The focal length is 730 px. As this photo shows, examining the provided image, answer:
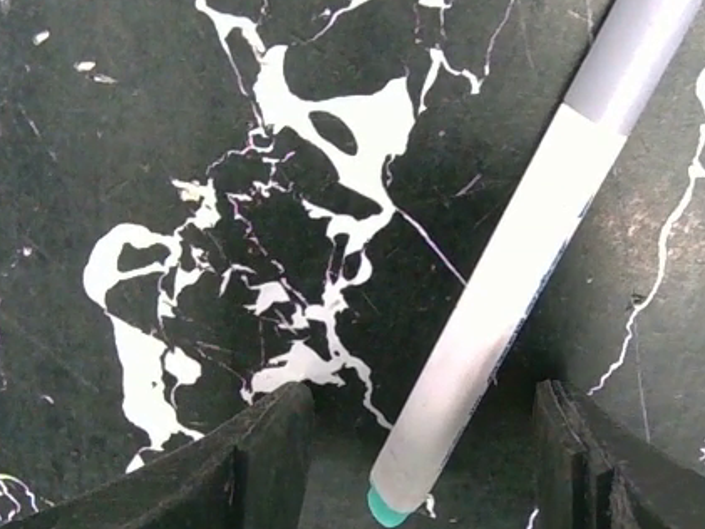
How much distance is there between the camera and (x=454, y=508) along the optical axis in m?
0.160

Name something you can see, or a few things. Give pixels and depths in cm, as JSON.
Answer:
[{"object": "pen", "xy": [540, 223], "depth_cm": 12.8}]

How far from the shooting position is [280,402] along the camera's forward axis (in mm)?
132

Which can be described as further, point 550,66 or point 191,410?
point 191,410

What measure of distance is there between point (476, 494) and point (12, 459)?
0.338ft

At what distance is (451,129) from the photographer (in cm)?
12.8

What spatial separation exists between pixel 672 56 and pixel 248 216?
79mm

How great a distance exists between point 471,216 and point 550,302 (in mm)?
23

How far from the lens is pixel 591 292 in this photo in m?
0.135

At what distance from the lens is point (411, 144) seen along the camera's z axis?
0.425 feet

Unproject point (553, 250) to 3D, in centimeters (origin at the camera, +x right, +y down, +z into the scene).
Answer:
(3.7, -0.3, 13.0)

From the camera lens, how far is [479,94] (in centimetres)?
12.4

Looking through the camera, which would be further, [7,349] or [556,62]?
[7,349]

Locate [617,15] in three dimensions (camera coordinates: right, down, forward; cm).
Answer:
(4.2, -4.0, 11.3)

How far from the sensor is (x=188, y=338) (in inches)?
5.96

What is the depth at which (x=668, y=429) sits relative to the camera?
0.475ft

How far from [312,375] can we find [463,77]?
0.219 feet
